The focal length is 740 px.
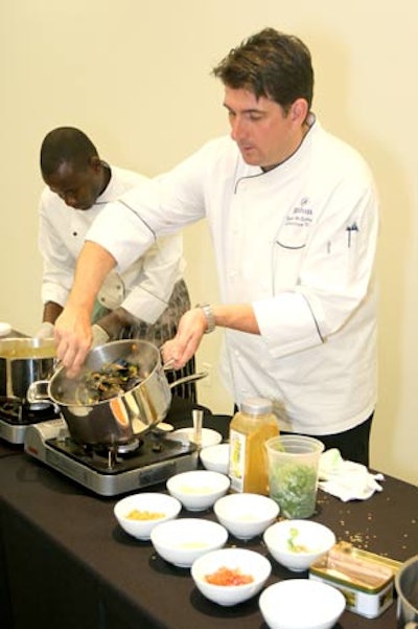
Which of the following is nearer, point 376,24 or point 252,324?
point 252,324

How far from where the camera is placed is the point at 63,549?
117cm

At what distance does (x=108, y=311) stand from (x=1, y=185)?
8.42ft

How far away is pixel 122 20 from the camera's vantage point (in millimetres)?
3348

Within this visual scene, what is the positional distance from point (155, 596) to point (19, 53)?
3.70 m

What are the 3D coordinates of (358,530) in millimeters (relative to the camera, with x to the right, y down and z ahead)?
(244, 350, 1202)

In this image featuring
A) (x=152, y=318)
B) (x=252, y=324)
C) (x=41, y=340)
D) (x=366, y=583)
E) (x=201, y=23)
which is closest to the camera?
(x=366, y=583)

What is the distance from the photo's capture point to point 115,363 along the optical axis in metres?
1.51

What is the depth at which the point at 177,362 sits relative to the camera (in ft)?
4.53

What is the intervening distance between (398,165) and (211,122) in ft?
3.07

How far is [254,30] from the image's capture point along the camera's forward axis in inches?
109

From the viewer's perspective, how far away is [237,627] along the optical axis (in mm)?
966

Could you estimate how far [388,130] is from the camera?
2375 mm

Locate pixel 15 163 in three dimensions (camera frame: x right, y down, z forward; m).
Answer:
(-1.12, -0.87, 4.29)

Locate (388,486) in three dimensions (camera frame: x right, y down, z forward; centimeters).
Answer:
(33, 32, 136)

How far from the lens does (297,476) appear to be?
4.02ft

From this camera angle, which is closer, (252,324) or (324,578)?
(324,578)

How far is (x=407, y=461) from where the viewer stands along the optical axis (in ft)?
8.25

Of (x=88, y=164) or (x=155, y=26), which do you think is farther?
(x=155, y=26)

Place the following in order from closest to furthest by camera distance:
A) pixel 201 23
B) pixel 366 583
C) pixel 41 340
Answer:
pixel 366 583 → pixel 41 340 → pixel 201 23

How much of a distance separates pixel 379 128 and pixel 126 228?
1072 mm

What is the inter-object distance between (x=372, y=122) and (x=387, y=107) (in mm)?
72

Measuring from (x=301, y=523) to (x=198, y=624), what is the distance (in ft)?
0.92
